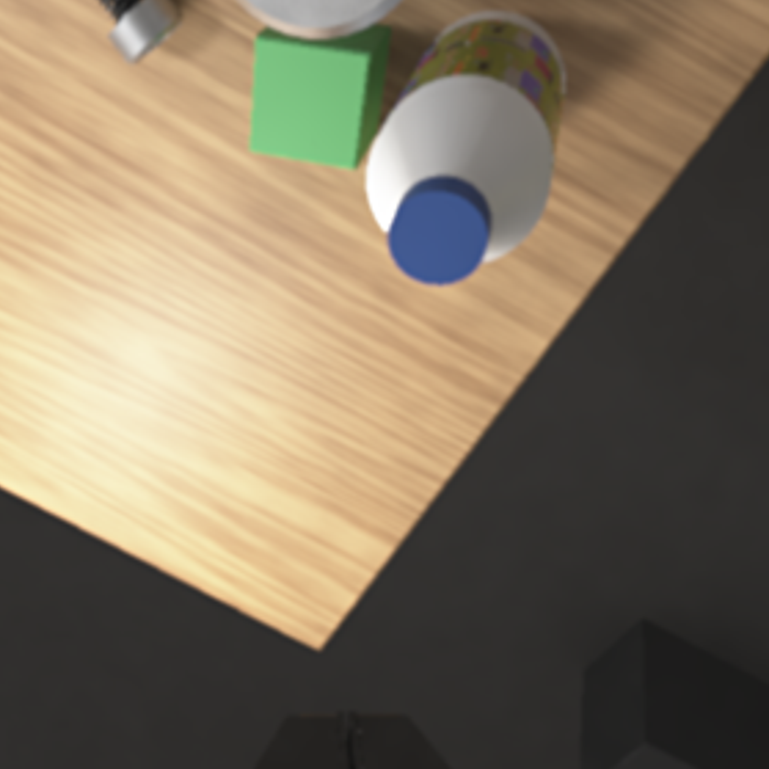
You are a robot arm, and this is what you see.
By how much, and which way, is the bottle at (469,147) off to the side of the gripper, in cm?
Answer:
It's 5.2 cm right.
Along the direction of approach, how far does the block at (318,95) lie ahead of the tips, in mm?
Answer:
312 mm or so.
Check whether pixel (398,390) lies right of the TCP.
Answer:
Yes.
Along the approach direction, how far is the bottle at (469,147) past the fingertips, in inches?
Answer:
Around 8.4 in forward.
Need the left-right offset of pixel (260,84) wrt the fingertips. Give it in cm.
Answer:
From here, 1.2 cm left.
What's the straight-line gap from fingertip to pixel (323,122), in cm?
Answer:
I estimate 31.2 cm.
